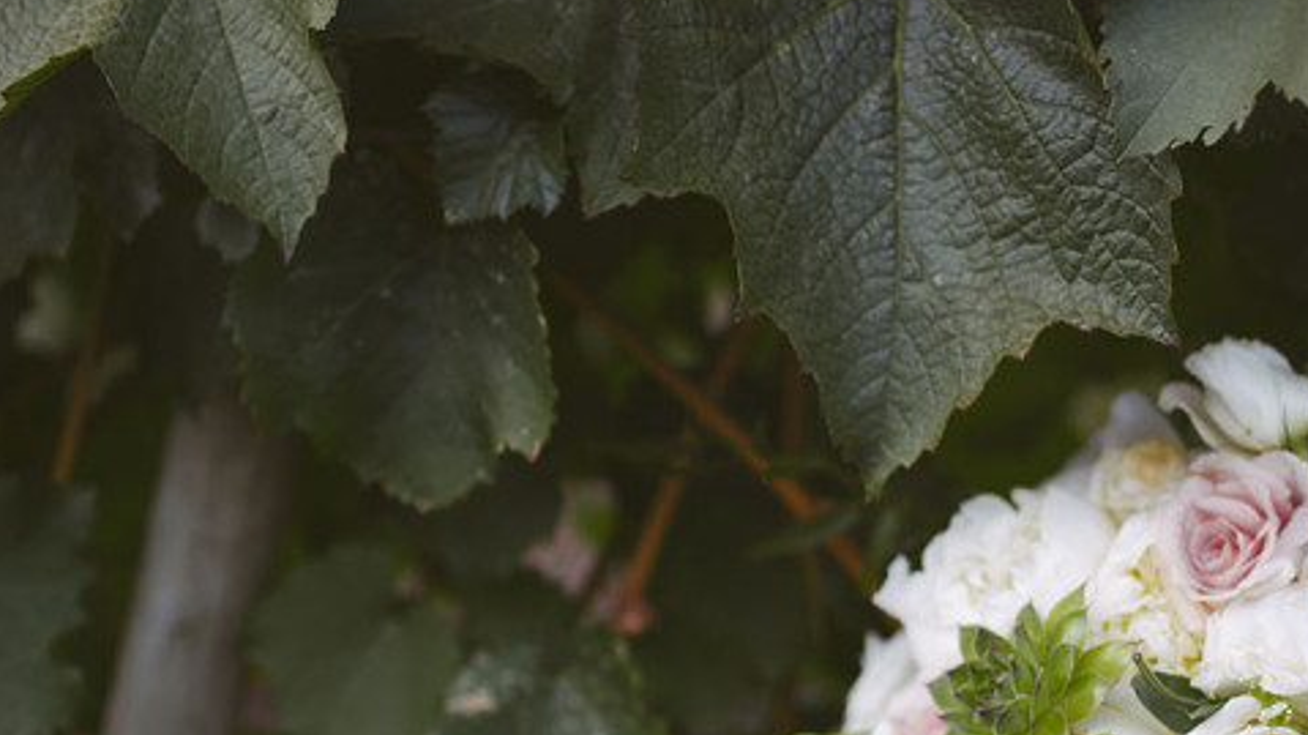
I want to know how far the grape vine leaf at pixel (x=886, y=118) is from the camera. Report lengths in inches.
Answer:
Approx. 24.3 in
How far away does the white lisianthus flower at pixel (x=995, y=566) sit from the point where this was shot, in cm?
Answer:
Approx. 63.5 cm
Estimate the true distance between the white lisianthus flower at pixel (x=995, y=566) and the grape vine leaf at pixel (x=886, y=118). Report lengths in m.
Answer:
Approx. 0.133 m
